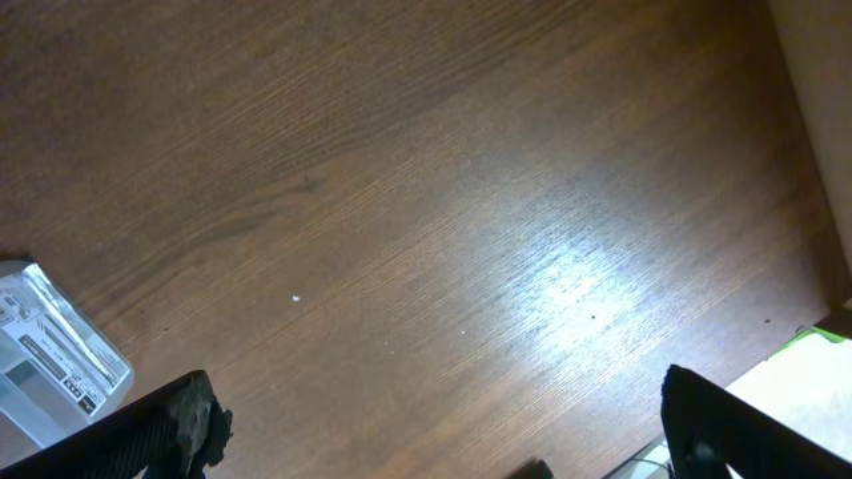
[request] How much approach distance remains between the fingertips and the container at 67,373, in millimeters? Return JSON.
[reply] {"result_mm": 115}
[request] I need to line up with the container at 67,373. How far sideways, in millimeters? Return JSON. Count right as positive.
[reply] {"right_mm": -202}
